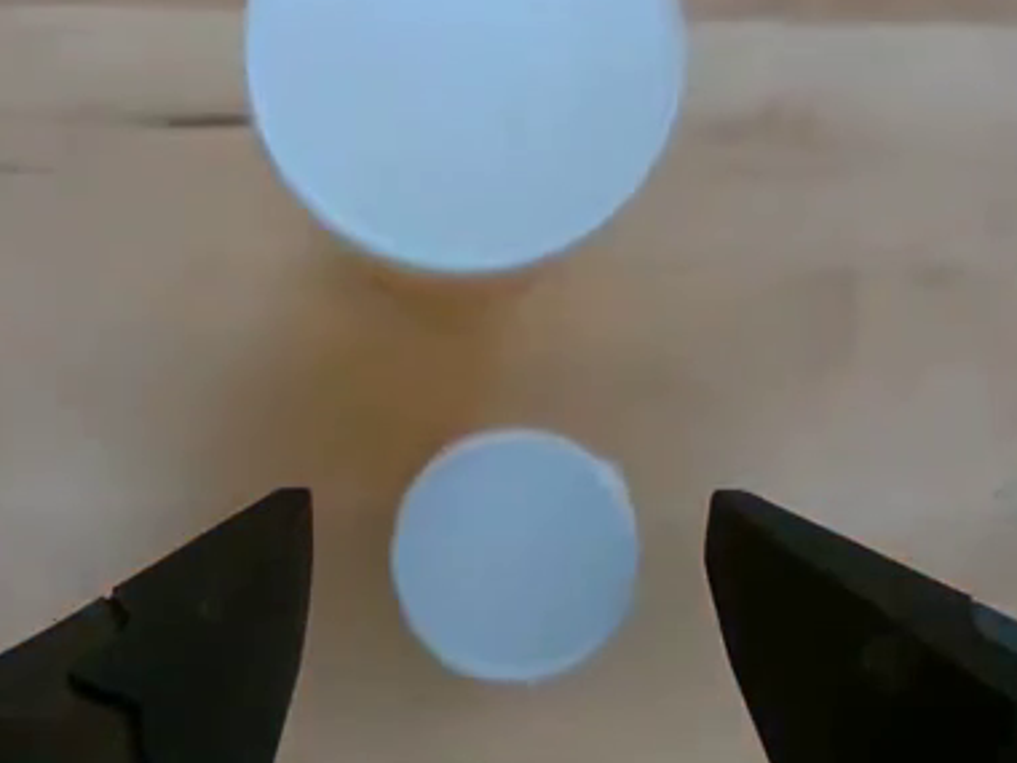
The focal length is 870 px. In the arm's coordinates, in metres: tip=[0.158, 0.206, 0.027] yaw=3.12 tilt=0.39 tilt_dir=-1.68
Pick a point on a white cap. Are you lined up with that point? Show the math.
White cap: pixel (469, 22)
Where the gripper would land: (496, 498)
Error right in the picture ≈ -0.009 m
Error up in the picture ≈ 0.054 m
Picture right, in the arm's axes = (cos(yaw), sin(yaw)) = (cos(3.12), sin(3.12)) = (-1.000, 0.022)
Picture up, in the arm's axes = (-sin(yaw), cos(yaw)) = (-0.022, -1.000)
Move = error right × picture right + error up × picture up = -0.009 × (-1.000, 0.022) + 0.054 × (-0.022, -1.000) = (0.008, -0.054) m
Goal = tip + move = (0.158, 0.206) + (0.008, -0.054) = (0.166, 0.152) m
Distance to move = √(0.008² + (-0.054)²) = 0.055 m
Lined up (within 0.02 m)? 0.055 ≥ 0.02, so no
